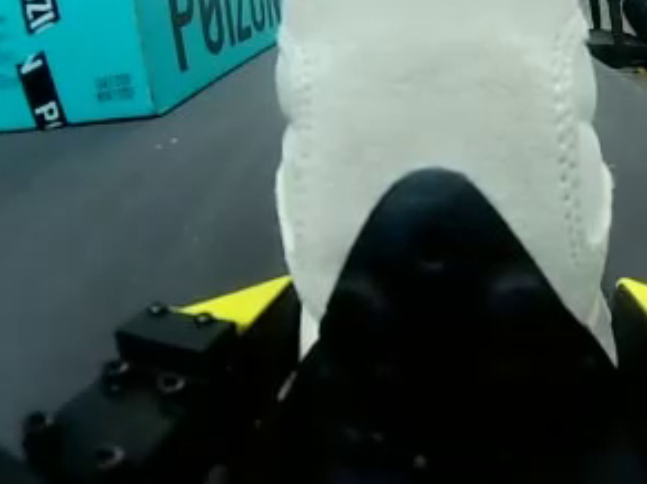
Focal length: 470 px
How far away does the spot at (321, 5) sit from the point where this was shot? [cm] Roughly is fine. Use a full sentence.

The spot at (321, 5) is at a depth of 6 cm.

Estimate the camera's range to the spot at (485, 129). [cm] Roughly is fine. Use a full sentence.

The spot at (485, 129) is at a depth of 6 cm.

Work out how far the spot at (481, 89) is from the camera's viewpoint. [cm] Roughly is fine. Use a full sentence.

The picture puts the spot at (481, 89) at a depth of 6 cm.

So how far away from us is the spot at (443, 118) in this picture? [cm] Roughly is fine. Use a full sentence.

The camera sees the spot at (443, 118) at a depth of 7 cm.

